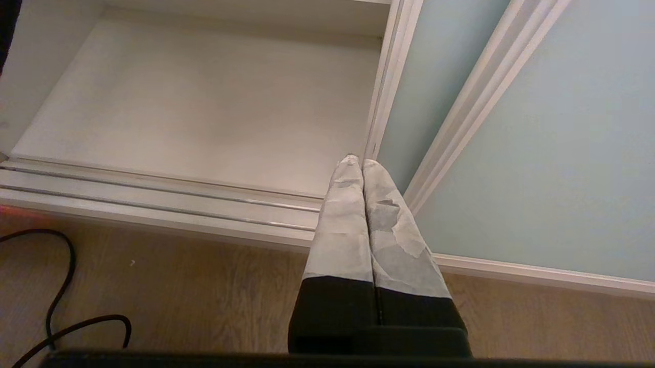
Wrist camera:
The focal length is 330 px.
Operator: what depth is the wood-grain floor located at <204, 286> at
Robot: From the lens, the wood-grain floor located at <204, 286> is about 70.2 cm away.
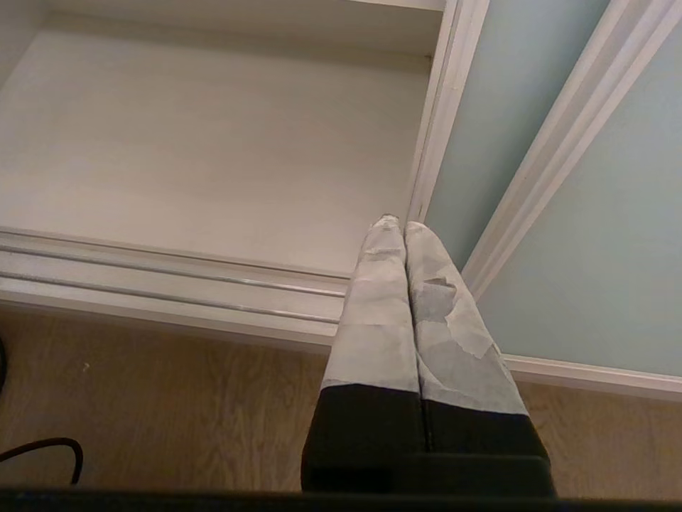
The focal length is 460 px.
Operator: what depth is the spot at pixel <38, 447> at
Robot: From the lens, the spot at pixel <38, 447> is about 67.8 cm away.
